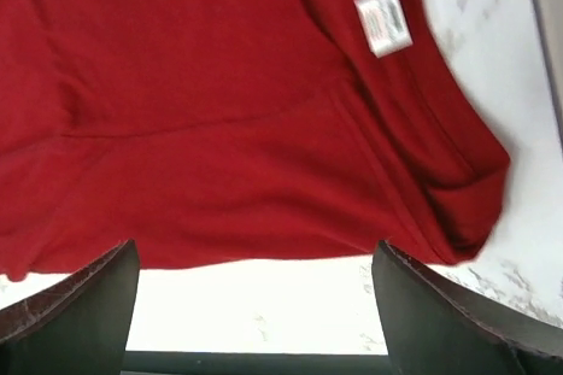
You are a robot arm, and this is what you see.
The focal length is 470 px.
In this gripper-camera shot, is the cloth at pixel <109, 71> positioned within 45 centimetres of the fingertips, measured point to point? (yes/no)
Yes

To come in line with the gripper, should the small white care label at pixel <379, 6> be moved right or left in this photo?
Left

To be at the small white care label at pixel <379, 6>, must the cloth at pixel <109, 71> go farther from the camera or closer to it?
Closer

